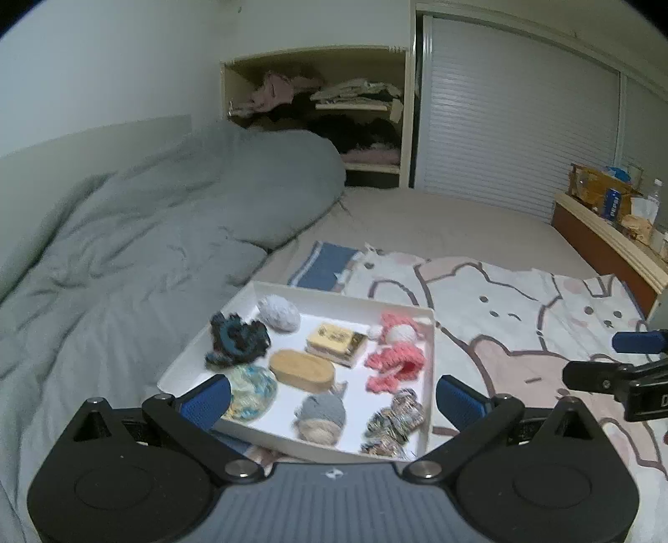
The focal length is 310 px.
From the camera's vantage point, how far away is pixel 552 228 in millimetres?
948

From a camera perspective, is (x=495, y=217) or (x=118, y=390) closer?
(x=118, y=390)

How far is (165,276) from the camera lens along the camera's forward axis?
0.442m

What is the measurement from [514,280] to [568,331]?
187mm

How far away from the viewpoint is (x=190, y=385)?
378mm

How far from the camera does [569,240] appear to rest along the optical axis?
85.1cm

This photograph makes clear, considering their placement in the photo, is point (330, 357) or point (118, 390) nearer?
point (118, 390)

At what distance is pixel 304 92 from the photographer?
111.4cm

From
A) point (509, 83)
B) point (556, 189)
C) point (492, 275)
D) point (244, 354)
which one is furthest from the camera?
point (556, 189)

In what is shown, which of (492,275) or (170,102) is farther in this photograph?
(170,102)

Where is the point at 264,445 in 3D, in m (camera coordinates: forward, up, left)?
(0.305, -0.150, 0.076)

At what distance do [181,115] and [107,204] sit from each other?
62.9 cm

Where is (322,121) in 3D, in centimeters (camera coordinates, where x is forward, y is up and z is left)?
(130.8, 88.0, 5.7)

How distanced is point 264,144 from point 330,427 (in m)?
1.002

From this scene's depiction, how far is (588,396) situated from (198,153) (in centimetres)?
108.1

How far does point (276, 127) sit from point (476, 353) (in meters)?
1.195

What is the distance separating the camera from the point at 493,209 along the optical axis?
1.064 metres

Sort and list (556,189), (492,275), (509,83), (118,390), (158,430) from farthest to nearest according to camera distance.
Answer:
(556,189)
(509,83)
(492,275)
(118,390)
(158,430)

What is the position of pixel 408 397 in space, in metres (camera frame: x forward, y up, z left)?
(0.323, -0.099, -0.079)

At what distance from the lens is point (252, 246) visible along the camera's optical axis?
0.627 meters

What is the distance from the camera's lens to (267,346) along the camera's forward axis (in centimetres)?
43.8

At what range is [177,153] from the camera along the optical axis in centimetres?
71.7

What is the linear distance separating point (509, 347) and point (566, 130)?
1.072 m
